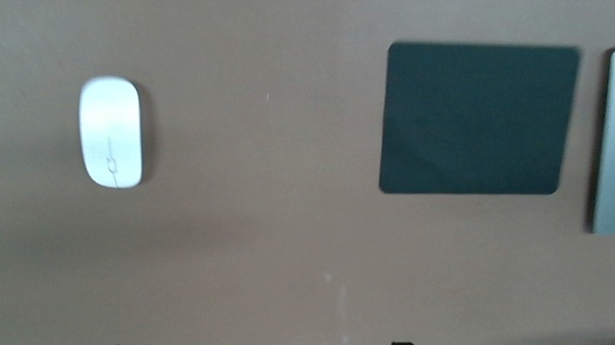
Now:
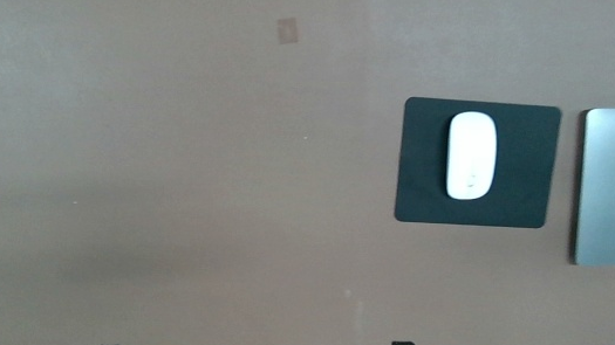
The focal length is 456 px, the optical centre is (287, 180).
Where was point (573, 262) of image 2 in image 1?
[590, 231]
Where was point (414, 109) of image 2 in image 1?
[400, 57]
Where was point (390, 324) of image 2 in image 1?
[378, 310]
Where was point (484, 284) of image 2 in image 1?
[486, 261]
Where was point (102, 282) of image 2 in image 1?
[38, 279]
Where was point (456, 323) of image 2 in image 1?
[453, 305]
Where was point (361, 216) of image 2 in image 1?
[339, 190]
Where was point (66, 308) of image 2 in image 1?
[0, 310]
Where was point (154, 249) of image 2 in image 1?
[95, 239]
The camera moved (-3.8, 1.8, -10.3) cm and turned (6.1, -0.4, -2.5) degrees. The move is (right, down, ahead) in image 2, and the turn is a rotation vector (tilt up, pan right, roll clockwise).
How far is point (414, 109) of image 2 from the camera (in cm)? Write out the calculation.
In image 1: (400, 57)
Lens distortion: small
Corrected for the turn = (400, 57) rotated by (-6.1, 0.4, 2.5) degrees = (405, 113)
Shift in x = 405 - 414 = -9 px, too small to triangulate
Depth ≈ 57.9 cm
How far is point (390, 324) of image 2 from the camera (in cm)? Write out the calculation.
In image 1: (378, 310)
Lens distortion: small
Corrected for the turn = (378, 310) rotated by (-6.1, 0.4, 2.5) degrees = (378, 369)
Shift in y = 369 - 324 = 45 px
Pixels from centre = 369 - 180 = 189 px
Depth = (focal length * move down - pixels from centre * move ahead) / shift = (456 * 1.8 - 189 * (-10.3)) / 45 = (820.8 - (-1946.7)) / 45 = 2767.5 / 45 = 61.5 cm
